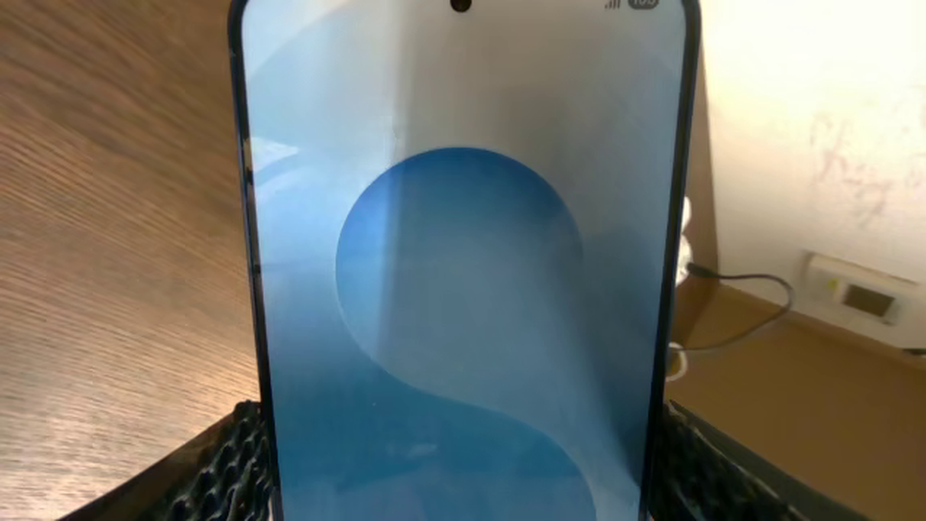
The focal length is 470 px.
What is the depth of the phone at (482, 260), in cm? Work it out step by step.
True size ≈ 7.3 cm
Opposite edges: (249, 260), (674, 260)
Size in the image = 674 - 249 = 425 px
Depth = focal length × true size / size in the image = 470 × 7.3 / 425 = 8.1 cm
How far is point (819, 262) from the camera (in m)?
0.69
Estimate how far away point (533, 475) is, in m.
0.09
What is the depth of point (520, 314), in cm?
8.3
